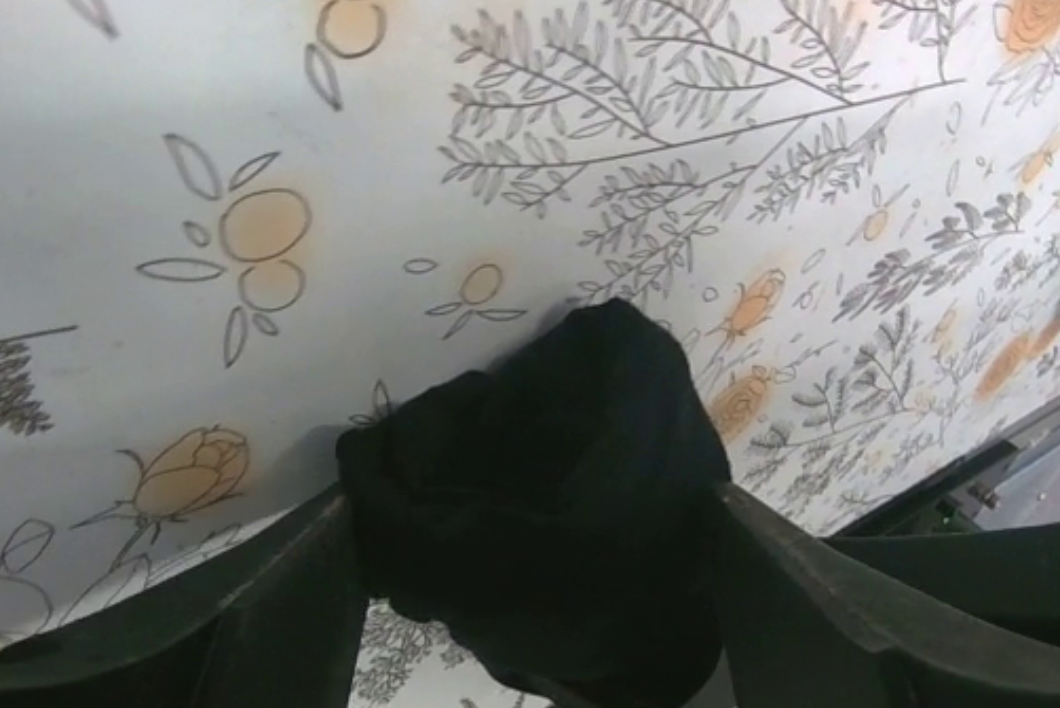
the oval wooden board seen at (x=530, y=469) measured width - not in this picture
object width the soft black fabric underwear seen at (x=520, y=453) - 2.6 inches
